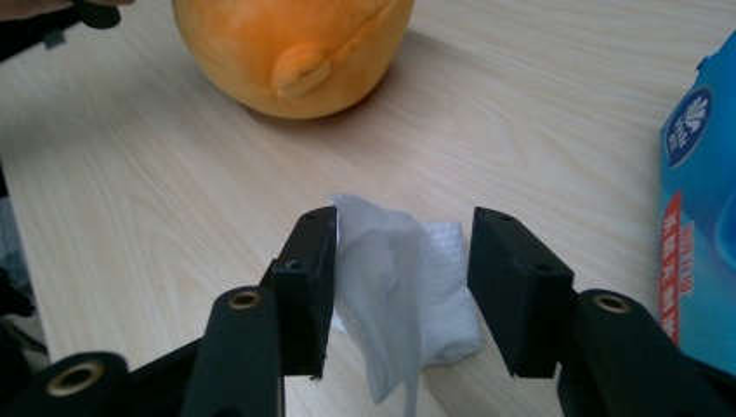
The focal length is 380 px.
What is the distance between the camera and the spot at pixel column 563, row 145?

approx. 7.6 in

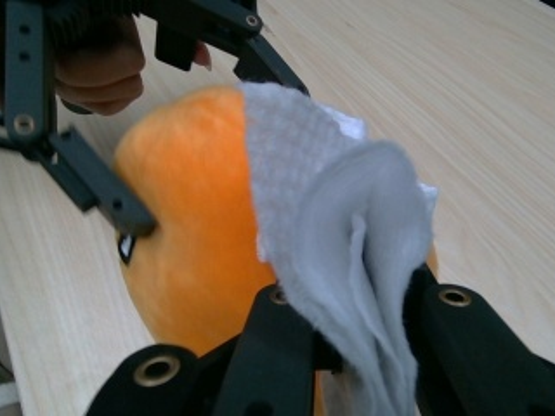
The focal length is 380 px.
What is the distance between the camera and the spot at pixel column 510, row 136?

approx. 11.5 in

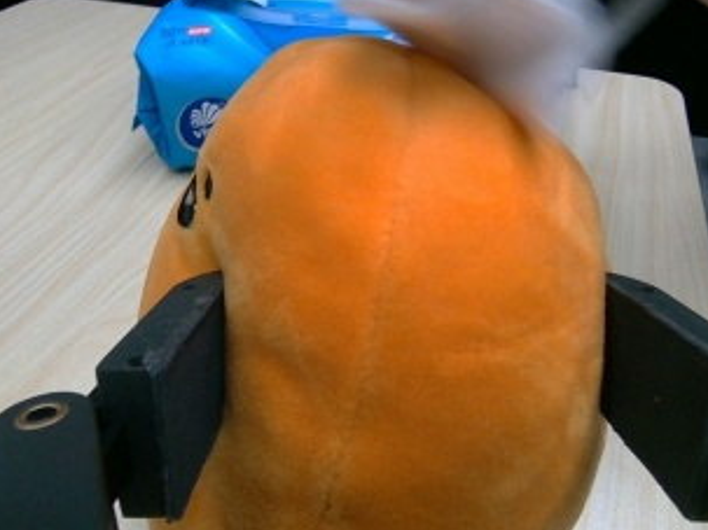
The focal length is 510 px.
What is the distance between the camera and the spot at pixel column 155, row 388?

approx. 2.5 in

